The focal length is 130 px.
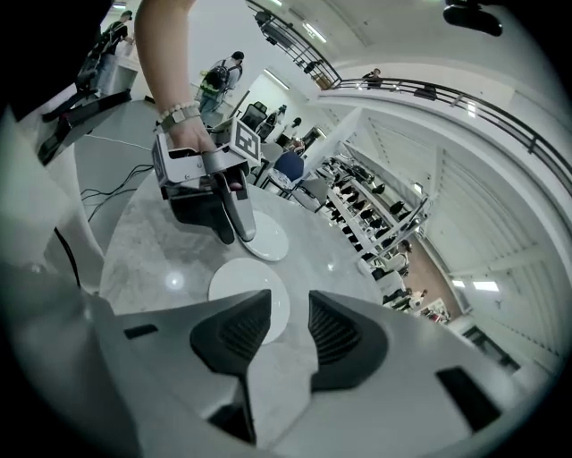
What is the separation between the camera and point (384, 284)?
4.862 ft

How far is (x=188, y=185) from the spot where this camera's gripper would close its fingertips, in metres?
0.165

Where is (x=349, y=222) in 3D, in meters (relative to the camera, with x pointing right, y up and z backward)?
(0.774, 0.042, -1.685)

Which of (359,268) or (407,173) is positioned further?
(407,173)

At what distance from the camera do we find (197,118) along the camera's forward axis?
5.92 inches

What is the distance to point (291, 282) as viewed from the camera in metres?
0.317

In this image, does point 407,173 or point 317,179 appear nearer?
point 317,179

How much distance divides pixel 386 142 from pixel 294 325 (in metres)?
4.064

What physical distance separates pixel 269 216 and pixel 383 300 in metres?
1.978

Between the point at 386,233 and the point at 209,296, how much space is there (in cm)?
158.8

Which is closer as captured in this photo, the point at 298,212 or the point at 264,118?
the point at 298,212

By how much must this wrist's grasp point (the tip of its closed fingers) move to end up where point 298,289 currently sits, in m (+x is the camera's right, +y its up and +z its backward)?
(0.029, -0.106, -0.209)

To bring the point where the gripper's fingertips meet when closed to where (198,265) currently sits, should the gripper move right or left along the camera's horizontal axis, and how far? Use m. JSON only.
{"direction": "left", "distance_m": 0.144}

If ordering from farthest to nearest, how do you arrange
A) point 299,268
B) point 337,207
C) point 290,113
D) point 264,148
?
point 290,113
point 337,207
point 264,148
point 299,268

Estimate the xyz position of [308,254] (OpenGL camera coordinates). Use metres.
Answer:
(0.065, -0.101, -0.460)

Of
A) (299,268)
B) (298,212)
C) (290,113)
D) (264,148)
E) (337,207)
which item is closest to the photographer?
(299,268)

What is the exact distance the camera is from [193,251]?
7.91 inches

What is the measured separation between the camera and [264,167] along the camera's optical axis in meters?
1.386

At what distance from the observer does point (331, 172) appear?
2.468 metres

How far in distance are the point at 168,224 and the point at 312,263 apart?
402 mm

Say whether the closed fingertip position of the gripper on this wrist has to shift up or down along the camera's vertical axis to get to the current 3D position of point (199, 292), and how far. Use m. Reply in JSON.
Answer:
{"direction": "down", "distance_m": 0.048}

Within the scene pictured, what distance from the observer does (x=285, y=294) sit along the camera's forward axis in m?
0.263

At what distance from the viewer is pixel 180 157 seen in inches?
5.46

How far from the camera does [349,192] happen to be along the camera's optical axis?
2.452 meters

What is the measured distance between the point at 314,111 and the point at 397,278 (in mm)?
5926

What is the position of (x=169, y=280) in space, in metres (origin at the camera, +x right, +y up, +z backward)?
(-0.172, -0.078, -0.146)

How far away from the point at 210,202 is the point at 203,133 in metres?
0.108
